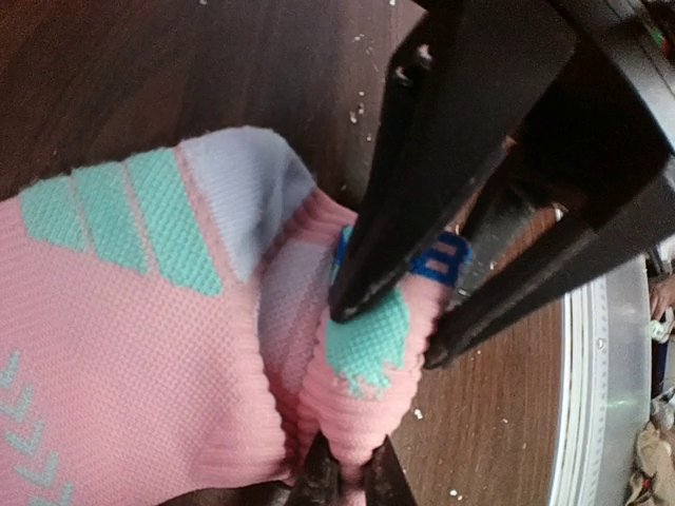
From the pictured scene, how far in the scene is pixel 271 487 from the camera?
91 mm

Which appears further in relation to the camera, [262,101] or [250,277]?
[262,101]

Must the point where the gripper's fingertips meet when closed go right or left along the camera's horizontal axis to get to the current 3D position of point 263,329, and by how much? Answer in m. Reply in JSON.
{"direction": "left", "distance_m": 0.023}

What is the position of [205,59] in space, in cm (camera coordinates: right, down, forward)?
(-4.8, -7.0, 10.1)

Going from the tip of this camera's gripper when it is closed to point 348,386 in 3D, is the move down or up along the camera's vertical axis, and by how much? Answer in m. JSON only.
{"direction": "up", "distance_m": 0.025}

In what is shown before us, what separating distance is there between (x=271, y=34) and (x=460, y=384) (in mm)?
169

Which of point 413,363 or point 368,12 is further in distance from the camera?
point 368,12

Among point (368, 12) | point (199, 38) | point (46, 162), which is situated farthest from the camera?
point (368, 12)

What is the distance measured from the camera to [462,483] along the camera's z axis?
0.456 ft

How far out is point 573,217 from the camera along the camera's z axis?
65 mm

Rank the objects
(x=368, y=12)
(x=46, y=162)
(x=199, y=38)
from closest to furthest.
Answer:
1. (x=46, y=162)
2. (x=199, y=38)
3. (x=368, y=12)

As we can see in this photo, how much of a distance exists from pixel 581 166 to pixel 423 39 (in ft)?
0.157

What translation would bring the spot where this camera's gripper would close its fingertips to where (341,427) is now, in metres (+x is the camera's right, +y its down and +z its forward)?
(-0.002, -0.015, -0.016)

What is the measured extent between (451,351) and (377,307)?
0.023 meters

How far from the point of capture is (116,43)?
83mm

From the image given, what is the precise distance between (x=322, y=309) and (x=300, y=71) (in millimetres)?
94

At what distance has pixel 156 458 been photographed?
0.232 feet

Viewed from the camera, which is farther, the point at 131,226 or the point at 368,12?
the point at 368,12

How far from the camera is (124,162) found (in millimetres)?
74

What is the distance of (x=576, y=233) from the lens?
0.063 meters

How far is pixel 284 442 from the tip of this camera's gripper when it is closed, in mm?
21

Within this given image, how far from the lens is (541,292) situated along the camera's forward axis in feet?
0.231

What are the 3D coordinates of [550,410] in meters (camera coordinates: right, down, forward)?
(0.137, 0.099, 0.199)

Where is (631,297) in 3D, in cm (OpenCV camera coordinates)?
(42.0, 5.0, 40.8)

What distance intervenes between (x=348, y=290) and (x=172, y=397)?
0.050m

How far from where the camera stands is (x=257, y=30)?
0.381 feet

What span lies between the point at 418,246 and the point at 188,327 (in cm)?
5.5
